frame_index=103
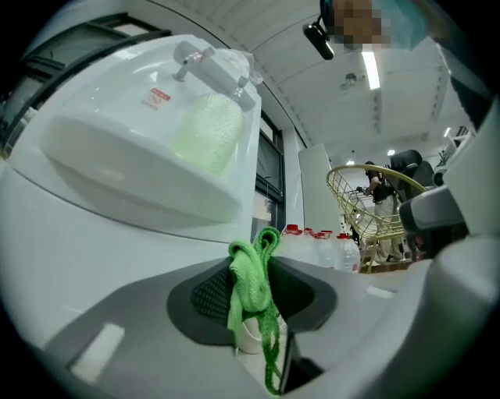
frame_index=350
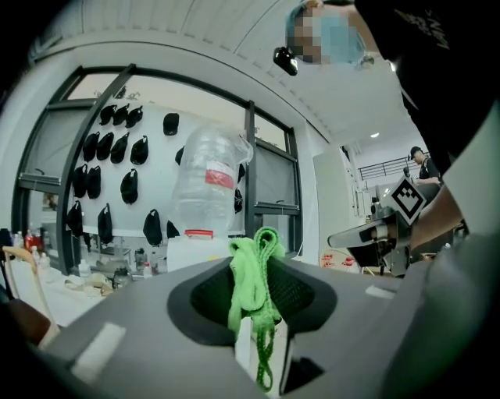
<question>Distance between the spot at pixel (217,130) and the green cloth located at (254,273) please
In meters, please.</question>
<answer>0.536 m</answer>
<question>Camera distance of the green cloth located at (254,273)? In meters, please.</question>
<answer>0.091 m</answer>
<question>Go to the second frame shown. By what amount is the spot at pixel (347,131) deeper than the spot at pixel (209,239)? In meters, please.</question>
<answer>1.608 m</answer>
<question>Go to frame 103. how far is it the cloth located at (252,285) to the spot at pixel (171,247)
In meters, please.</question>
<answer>0.077 m</answer>
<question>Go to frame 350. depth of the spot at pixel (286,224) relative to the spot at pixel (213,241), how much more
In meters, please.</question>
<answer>1.249 m</answer>
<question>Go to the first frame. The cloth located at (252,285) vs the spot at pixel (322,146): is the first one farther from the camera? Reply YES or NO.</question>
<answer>NO</answer>
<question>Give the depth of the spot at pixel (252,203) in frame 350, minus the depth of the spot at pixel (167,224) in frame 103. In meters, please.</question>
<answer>1.098 m</answer>
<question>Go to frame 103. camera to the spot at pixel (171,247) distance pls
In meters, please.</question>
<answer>0.088 m</answer>
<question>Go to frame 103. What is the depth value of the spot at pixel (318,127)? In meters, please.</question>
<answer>2.214 m</answer>
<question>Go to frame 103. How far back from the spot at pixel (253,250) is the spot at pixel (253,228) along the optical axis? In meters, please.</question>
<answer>1.186 m</answer>
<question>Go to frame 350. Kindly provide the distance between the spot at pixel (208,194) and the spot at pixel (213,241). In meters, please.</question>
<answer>0.172 m</answer>
